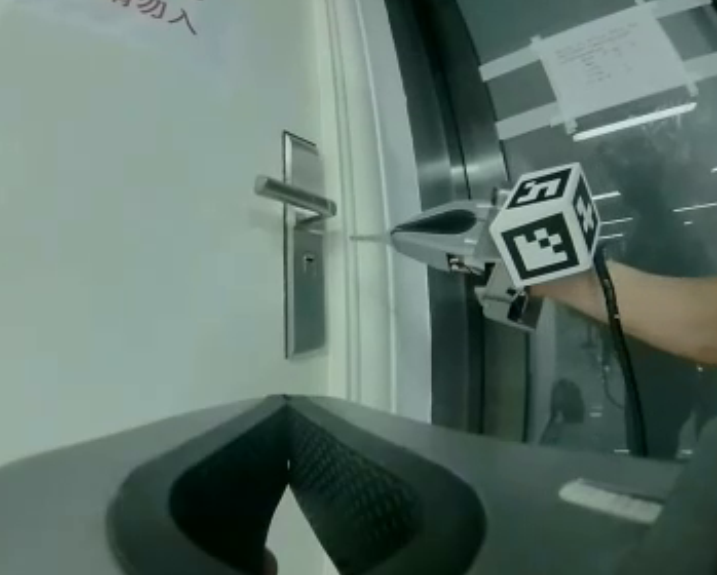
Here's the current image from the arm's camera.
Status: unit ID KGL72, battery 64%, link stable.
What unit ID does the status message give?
KGL72
Which one is more in the foreground, the spot at pixel (118, 120) or the lock plate seen at (305, 265)? Format: JSON
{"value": "spot at pixel (118, 120)"}
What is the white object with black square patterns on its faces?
A marker cube
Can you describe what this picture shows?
A hand-held gripper with a patterned marker cube is held out near a pale door with a metal lever handle, beside a dark glass panel with a paper taped to it.
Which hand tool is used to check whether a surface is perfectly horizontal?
A spirit level
